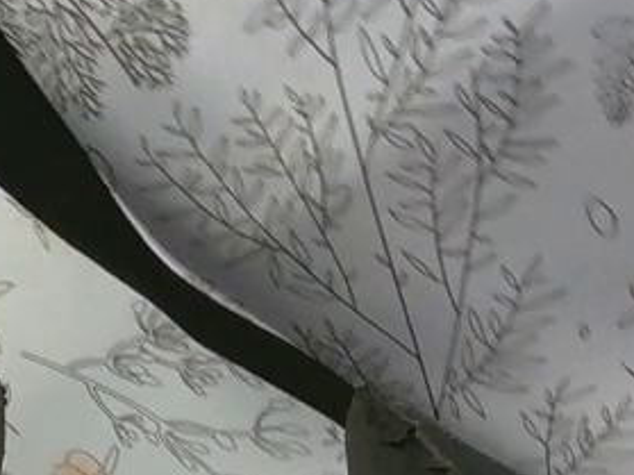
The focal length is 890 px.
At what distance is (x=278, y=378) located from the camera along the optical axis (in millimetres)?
189

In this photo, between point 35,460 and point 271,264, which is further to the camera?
point 35,460

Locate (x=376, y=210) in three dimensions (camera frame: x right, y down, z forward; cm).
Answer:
(1.0, -0.5, 16.4)

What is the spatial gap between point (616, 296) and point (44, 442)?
0.448 ft

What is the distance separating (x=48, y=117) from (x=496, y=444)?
0.368ft

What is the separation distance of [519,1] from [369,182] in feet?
0.127

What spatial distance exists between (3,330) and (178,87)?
77 mm

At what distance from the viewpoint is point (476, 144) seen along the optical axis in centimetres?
15.4

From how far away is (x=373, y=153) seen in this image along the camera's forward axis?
0.158 meters

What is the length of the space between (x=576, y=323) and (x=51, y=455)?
12.9 cm

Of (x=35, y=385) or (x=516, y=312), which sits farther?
(x=35, y=385)

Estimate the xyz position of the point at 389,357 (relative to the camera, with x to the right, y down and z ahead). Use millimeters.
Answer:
(14, 24, 182)

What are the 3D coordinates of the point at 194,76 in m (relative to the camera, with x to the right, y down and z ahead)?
(-0.022, -0.028, 0.155)

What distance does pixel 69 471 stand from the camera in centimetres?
21.9

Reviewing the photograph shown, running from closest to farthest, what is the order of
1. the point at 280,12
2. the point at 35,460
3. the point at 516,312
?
the point at 280,12, the point at 516,312, the point at 35,460

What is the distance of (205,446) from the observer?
205mm

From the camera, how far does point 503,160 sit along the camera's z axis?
155mm

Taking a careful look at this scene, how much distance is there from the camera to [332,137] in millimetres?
157

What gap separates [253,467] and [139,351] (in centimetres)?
4.0

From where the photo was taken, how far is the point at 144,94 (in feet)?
0.520

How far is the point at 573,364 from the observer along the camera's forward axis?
0.175m

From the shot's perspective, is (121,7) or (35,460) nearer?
(121,7)

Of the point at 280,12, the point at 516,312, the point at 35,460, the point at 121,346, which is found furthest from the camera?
the point at 35,460
